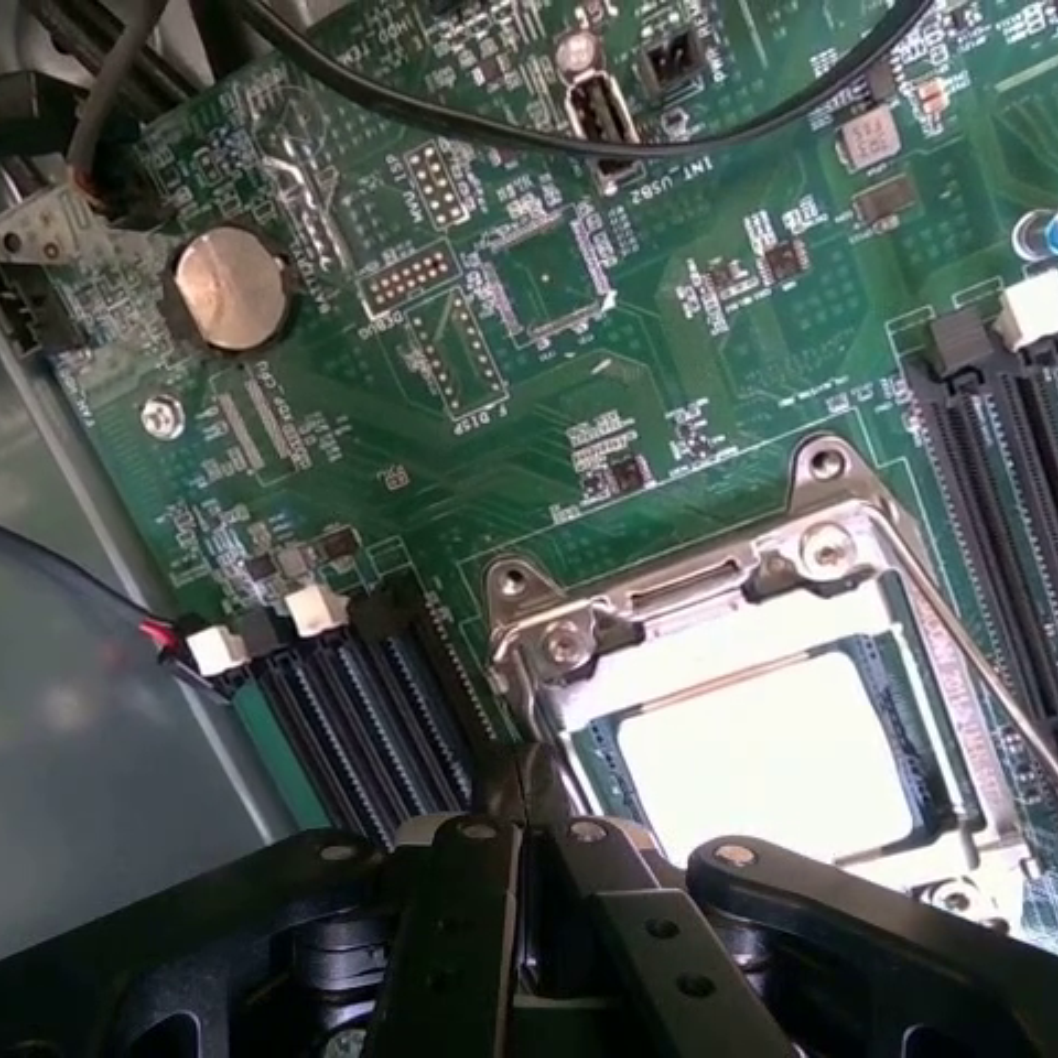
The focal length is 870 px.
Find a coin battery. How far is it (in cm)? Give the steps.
Pixel: (230, 289)
Opposite edges: (207, 229), (266, 343)
Span in pixels = √((266 - 207)² + (343 - 229)²) = 128 px
True span ≈ 2.1 cm
Depth = focal length × true span / span in pixels = 870 × 2.1 / 128 = 14.3 cm
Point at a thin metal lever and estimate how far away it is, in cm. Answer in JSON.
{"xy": [1010, 699], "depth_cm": 12.6}
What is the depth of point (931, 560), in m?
0.142
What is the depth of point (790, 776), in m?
0.151
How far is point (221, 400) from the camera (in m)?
0.158
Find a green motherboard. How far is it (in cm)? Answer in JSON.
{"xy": [624, 331], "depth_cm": 14.3}
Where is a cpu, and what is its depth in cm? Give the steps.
Pixel: (779, 752)
Opposite edges: (648, 817), (887, 737)
Span in pixels = √((887 - 648)² + (817 - 737)²) = 252 px
True span ≈ 4.3 cm
Depth = focal length × true span / span in pixels = 870 × 4.3 / 252 = 14.8 cm
